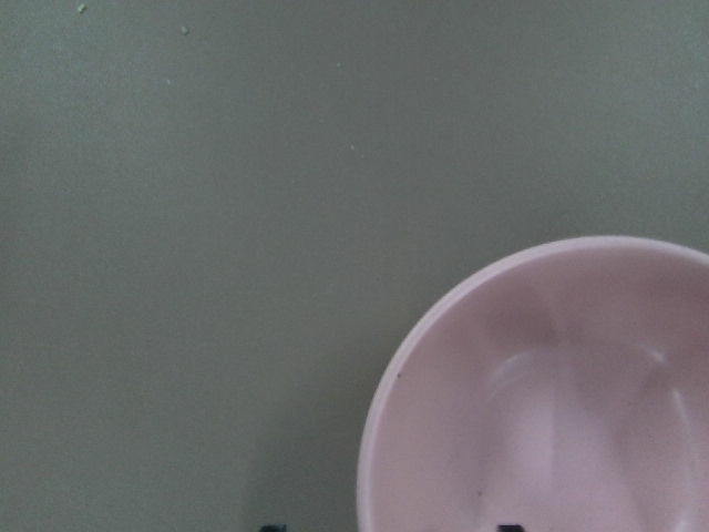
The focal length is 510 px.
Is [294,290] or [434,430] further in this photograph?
[294,290]

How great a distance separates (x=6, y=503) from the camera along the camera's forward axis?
19.3cm

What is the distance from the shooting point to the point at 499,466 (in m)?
0.176

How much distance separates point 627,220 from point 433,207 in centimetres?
7.3

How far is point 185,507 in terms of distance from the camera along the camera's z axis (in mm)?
189

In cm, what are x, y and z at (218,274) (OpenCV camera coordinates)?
(-5.3, 0.2, 20.0)

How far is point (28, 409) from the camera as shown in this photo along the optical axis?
0.646 feet

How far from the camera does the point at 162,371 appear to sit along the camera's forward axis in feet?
0.644

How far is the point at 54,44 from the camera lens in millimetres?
214

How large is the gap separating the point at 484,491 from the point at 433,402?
0.037 metres

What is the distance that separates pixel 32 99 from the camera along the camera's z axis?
0.212m

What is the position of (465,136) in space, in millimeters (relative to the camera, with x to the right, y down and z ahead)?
(44, -51, 201)

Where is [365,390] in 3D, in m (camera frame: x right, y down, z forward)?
(0.004, 0.046, 0.192)

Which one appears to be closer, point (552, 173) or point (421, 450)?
point (421, 450)

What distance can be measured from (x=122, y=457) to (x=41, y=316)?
6.4 cm

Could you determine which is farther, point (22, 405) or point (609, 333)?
point (22, 405)

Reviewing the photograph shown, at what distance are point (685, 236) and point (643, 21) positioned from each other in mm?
87

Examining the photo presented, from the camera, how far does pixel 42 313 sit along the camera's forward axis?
20.1cm

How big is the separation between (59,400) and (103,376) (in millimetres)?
19

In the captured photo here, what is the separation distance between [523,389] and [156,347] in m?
0.136

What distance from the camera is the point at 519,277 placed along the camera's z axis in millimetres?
161
